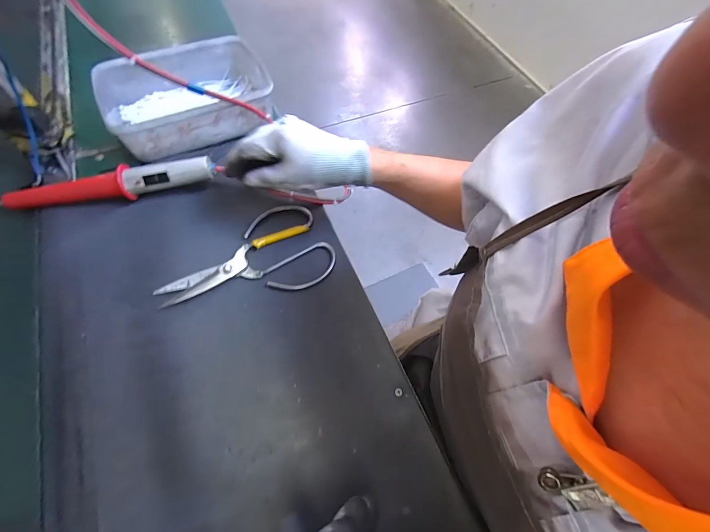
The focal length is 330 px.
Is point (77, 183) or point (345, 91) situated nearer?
point (77, 183)

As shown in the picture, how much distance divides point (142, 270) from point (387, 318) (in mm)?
911

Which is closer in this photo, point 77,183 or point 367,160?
point 367,160

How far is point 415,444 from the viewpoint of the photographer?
32.6cm

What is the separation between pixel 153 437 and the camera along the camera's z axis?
31.6 centimetres

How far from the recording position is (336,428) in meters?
0.33

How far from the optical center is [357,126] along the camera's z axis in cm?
167.0

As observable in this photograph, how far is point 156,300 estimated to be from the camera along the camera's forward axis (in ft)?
1.24

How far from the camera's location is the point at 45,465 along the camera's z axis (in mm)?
307

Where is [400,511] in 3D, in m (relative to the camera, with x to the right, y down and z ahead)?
(0.041, 0.219, 0.297)

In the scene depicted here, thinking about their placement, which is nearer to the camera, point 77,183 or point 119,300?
point 119,300

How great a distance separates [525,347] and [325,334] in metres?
0.23

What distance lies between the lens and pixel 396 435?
33.1 centimetres

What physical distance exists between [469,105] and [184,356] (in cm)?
187.8

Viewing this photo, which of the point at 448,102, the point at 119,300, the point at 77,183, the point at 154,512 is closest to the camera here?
the point at 154,512

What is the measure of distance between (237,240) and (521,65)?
6.441 ft

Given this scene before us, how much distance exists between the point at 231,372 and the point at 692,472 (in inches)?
13.51

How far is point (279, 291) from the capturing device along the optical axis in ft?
1.29

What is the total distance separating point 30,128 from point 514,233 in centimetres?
57.5

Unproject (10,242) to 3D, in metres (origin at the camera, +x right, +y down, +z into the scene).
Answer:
(-0.426, -0.029, 0.412)

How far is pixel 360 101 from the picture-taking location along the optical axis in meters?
1.76

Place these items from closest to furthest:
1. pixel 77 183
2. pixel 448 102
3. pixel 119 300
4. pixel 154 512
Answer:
pixel 154 512 → pixel 119 300 → pixel 77 183 → pixel 448 102

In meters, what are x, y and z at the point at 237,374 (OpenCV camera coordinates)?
(-0.123, 0.113, 0.348)
